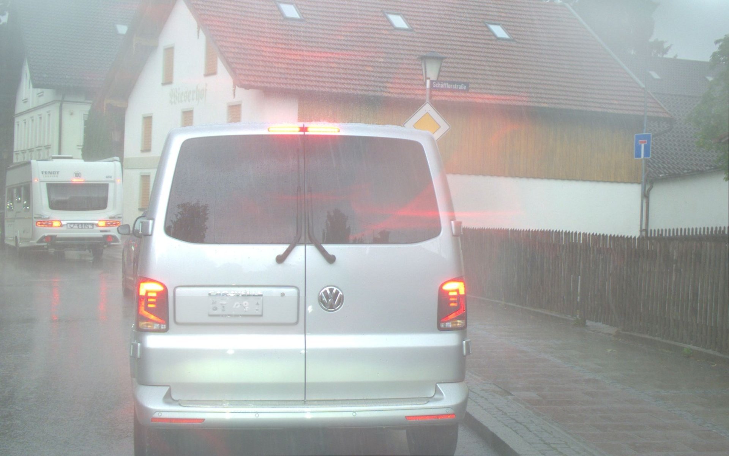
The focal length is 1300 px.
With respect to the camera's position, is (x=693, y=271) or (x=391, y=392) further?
(x=693, y=271)

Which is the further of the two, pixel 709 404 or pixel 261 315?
pixel 709 404

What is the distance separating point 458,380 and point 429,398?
174 millimetres

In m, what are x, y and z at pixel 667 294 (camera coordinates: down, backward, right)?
(0.70, -12.99, 3.05)

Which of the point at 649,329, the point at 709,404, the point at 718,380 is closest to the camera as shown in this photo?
the point at 709,404

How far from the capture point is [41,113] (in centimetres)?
7018

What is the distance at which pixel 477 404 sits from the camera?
263 inches

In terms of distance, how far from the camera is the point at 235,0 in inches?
1640

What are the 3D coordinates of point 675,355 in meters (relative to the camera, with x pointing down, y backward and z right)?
(1.26, -12.56, 3.02)

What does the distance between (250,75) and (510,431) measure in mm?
31501

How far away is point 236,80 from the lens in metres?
40.6

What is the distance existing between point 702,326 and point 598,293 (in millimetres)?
2790

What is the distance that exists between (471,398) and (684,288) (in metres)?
6.40

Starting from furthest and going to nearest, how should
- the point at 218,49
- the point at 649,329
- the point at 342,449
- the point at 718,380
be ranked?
the point at 218,49, the point at 649,329, the point at 718,380, the point at 342,449

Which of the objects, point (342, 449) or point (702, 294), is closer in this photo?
point (342, 449)

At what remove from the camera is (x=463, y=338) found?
676 cm

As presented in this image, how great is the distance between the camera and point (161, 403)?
6.42 meters

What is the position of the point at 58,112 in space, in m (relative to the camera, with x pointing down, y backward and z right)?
(-5.44, -64.42, -15.04)

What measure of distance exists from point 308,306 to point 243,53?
107 feet

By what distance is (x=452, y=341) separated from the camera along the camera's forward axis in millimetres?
6750

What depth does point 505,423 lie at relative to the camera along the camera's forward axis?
664cm

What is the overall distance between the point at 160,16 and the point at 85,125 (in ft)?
62.0

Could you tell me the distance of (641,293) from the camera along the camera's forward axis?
13632 millimetres
